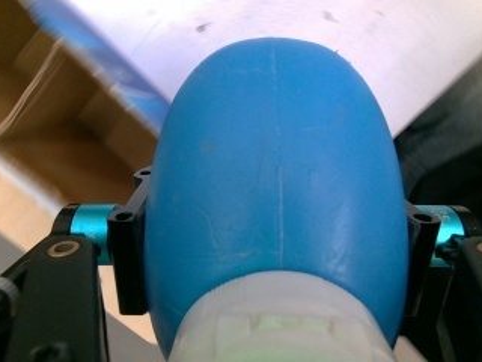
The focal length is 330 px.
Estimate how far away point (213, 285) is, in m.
0.068
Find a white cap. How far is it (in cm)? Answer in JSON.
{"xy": [279, 315], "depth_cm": 5.5}
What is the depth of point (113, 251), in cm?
8.4
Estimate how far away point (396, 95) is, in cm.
39.1
